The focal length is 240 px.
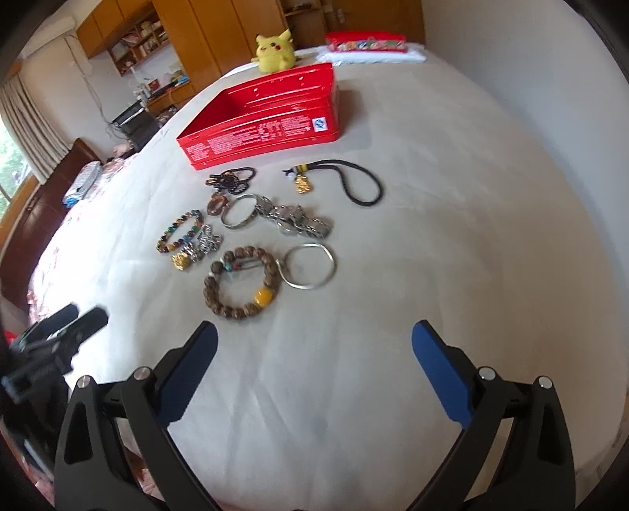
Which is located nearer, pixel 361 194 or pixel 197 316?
pixel 197 316

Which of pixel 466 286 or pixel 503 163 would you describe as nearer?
pixel 466 286

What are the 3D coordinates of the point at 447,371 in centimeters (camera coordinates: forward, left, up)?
(7.2, -4.8, -4.1)

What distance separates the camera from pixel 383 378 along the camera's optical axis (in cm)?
14.4

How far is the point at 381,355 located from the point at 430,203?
15.2 centimetres

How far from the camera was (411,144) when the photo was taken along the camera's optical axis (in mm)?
269

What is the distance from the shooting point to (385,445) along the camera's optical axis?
0.387 feet

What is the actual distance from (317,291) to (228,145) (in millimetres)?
257

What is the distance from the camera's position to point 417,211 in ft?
0.69

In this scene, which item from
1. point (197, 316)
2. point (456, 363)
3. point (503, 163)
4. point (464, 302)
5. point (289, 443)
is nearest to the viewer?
point (456, 363)

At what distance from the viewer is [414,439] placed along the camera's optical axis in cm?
11.6

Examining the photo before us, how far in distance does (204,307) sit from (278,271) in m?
0.08

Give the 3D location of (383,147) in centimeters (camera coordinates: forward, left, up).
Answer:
(27.3, -8.6, 13.9)

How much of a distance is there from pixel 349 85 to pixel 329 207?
37.7cm

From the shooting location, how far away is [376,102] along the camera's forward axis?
35.2cm

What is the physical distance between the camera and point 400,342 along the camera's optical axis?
155 mm

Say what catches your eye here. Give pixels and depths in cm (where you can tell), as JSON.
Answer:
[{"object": "open red tin box", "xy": [271, 118], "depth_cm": 27.3}, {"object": "multicoloured bead bracelet", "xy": [181, 232]}, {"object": "brown wooden bead bracelet", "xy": [241, 280]}, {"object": "metal watch", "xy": [294, 220], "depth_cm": 22.0}, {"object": "gold charm", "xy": [302, 184], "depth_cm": 25.8}, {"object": "thin silver bangle", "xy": [311, 265]}]

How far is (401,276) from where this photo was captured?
181 mm
